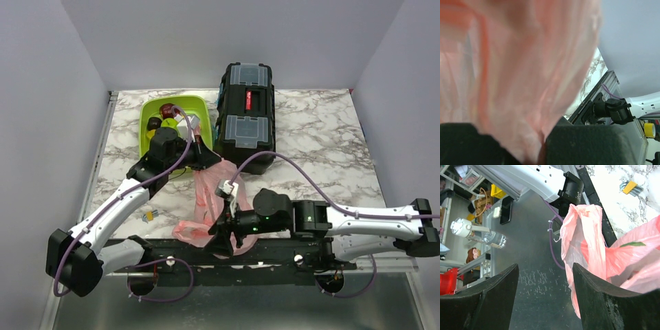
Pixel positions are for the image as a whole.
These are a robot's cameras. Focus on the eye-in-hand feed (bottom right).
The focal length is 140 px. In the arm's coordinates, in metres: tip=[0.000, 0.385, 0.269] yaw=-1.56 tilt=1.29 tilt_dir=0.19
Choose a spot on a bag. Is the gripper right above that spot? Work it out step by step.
Bag: pixel (591, 240)
Where the gripper would land: (567, 273)
Gap right in the image ≈ 0.046 m
Gap up in the image ≈ 0.031 m
Image right, in the arm's axes = (cos(yaw), sin(yaw)) = (cos(-1.56), sin(-1.56)) = (0.011, -1.000)
Image up, in the arm's axes = (-sin(yaw), cos(yaw)) = (1.000, 0.011)
Move = gap right · image right + gap up · image up = 0.046 · (0.011, -1.000) + 0.031 · (1.000, 0.011) = (0.032, -0.046) m
Goal = tip + move = (0.000, 0.385) + (0.032, -0.046) = (0.032, 0.339) m
Distance to move = √(0.032² + (-0.046)²) = 0.056 m
Lined up (within 0.02 m)? 0.056 ≥ 0.02, so no
